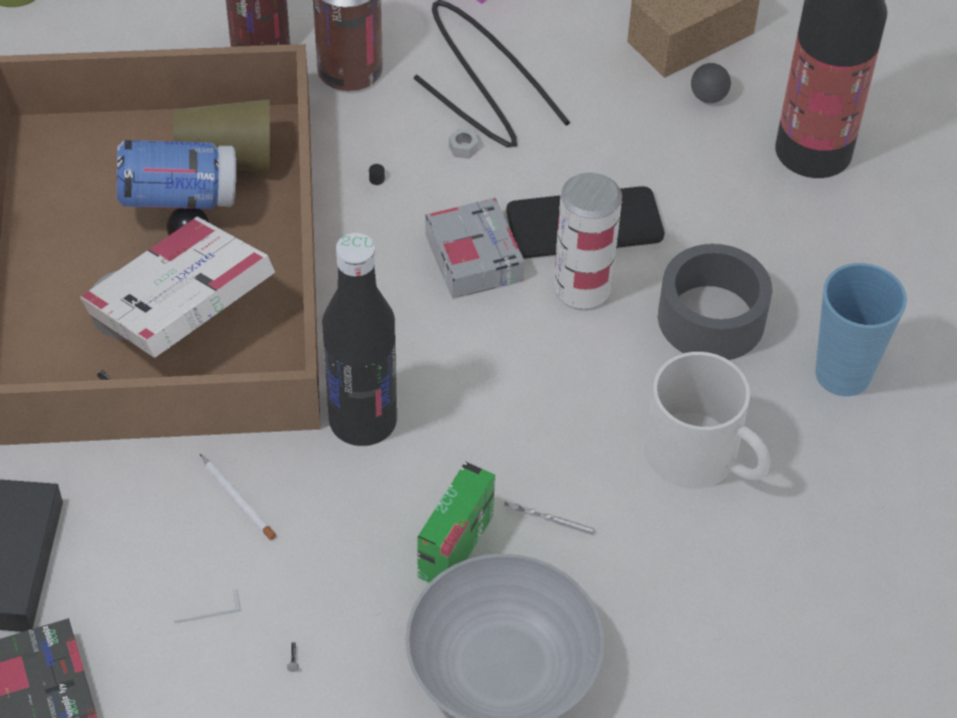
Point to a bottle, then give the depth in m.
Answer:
(359, 349), 1.625 m

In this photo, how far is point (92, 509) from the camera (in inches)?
66.57

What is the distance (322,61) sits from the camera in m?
1.97

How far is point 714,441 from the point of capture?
1661mm

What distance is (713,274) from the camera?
1.84 m

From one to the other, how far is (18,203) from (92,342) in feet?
0.61

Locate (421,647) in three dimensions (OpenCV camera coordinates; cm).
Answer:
(-4.6, 22.9, 159.0)

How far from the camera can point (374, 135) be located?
1.96 m

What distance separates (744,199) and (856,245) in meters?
0.12

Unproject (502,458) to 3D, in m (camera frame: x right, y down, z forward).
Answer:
(0.021, 0.086, 1.731)

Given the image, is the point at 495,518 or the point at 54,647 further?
the point at 495,518

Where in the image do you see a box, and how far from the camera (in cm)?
[474, 247], 183.4 cm

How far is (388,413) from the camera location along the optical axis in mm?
1715

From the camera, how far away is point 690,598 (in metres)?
1.65

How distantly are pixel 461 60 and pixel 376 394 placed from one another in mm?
474

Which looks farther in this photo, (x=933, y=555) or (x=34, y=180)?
(x=34, y=180)

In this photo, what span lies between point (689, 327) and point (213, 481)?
1.435ft

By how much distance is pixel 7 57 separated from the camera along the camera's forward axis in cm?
190.6
